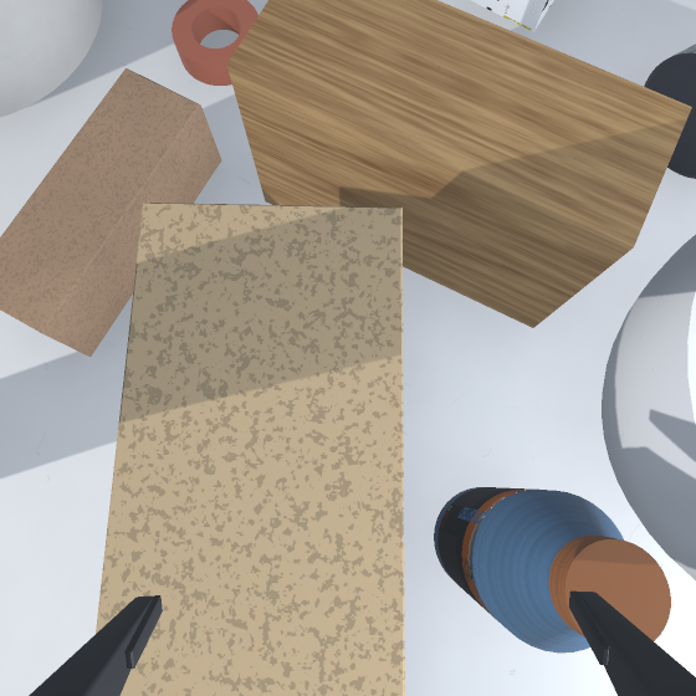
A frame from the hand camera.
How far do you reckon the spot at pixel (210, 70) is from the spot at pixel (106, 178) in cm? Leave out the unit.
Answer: 11.6
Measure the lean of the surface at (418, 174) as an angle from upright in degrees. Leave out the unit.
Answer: 0
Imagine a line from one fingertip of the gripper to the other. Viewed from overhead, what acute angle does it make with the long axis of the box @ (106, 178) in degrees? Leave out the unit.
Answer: 61
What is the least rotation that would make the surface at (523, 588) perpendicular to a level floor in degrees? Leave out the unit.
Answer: 26
